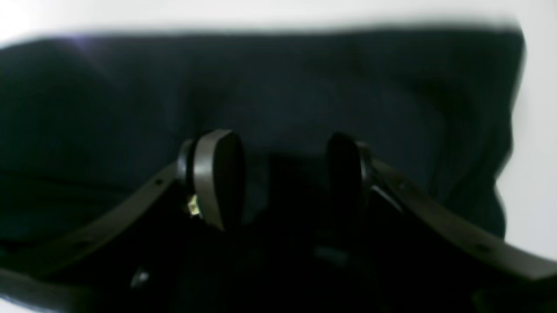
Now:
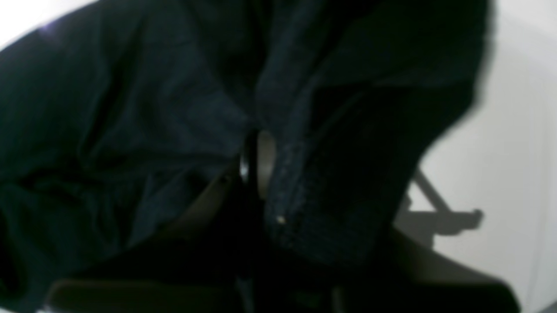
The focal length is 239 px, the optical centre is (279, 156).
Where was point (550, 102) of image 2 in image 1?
out of view
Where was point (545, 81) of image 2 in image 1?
out of view
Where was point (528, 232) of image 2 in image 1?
out of view
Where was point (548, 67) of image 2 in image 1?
out of view
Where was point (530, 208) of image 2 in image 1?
out of view
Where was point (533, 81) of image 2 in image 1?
out of view
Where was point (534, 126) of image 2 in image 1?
out of view
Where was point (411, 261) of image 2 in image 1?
on the gripper
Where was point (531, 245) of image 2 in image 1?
out of view
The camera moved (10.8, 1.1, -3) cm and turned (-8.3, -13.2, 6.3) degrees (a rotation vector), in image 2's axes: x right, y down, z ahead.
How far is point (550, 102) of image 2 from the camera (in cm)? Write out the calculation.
Same point in image 1: out of view, so can't triangulate
Depth by eye ≈ 16.4 cm
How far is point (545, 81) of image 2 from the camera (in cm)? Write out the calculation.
Same point in image 1: out of view, so can't triangulate
Depth by eye ≈ 16.3 cm
